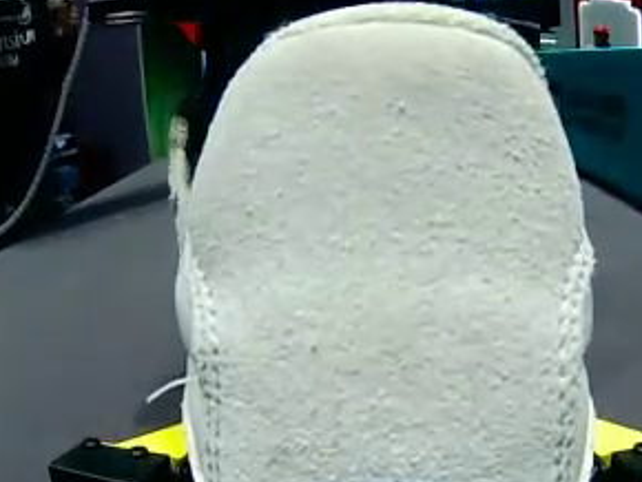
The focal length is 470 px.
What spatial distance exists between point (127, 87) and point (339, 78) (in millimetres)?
4521

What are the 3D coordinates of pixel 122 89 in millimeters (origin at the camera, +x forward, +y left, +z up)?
(3962, 1885, 1396)

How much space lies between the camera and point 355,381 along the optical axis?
0.196 ft

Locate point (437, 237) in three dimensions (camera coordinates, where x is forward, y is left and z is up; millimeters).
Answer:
(61, -15, 0)

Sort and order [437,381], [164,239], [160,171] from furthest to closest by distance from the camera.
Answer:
[160,171] > [164,239] > [437,381]

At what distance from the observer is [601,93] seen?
0.39 meters

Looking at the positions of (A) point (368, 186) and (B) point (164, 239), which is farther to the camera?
(B) point (164, 239)

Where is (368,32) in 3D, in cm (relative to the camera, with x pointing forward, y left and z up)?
(6.5, -0.6, 3.1)

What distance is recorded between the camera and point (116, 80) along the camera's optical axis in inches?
155.31

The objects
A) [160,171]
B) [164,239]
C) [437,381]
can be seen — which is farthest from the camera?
[160,171]

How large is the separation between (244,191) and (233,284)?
0.044ft

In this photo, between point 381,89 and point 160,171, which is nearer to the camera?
point 381,89

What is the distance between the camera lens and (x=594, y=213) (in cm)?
33.7

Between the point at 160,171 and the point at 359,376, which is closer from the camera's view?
the point at 359,376

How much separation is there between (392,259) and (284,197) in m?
0.02

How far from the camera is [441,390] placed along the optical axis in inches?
2.29

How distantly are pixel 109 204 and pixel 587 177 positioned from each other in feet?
1.84

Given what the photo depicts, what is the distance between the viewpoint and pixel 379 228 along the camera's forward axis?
6.2cm

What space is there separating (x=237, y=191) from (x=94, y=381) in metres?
0.17

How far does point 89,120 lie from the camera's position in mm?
4053

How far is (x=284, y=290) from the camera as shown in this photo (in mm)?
64

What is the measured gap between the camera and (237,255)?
6.7 cm
